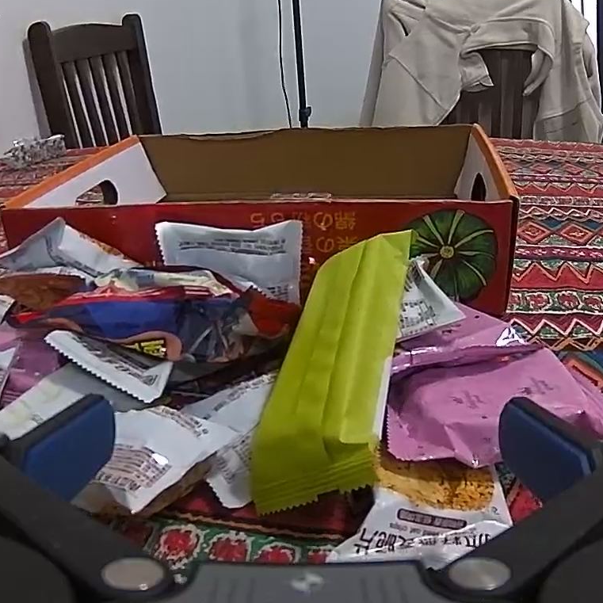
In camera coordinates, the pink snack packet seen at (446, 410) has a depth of 223 mm.
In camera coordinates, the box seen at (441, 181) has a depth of 525 mm.
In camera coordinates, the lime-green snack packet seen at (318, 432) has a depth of 191 mm.
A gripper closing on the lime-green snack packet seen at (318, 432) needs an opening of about 41 mm.
